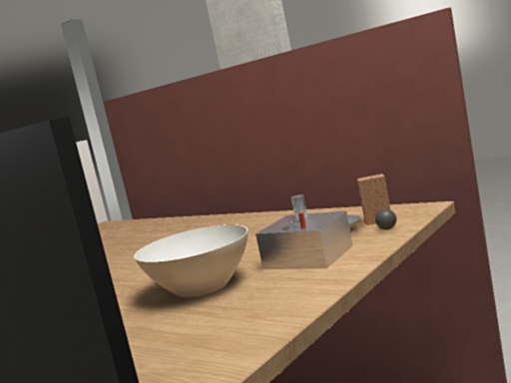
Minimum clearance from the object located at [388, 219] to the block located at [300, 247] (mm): 85
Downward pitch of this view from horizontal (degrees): 9
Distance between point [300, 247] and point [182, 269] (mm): 216
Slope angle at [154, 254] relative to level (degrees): 66
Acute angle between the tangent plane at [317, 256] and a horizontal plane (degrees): 90
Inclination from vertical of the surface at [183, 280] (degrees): 35
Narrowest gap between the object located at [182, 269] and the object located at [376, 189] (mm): 291
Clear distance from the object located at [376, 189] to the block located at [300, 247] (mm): 137
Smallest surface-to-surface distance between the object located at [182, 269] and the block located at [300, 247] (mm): 18
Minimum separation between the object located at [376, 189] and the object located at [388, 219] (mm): 38
